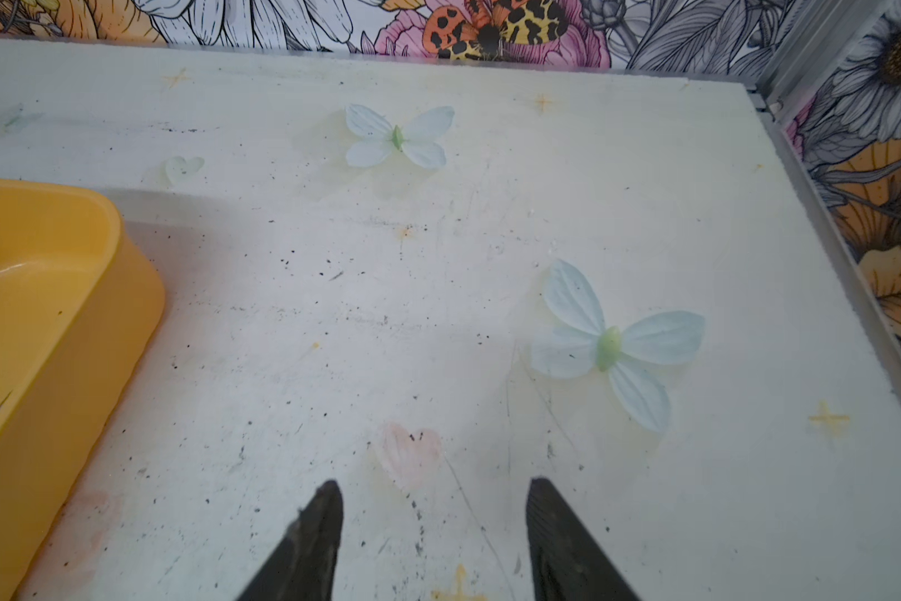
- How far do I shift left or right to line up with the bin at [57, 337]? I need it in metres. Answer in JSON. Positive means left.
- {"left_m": 0.177}
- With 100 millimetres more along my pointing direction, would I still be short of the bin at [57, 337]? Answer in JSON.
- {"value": false}
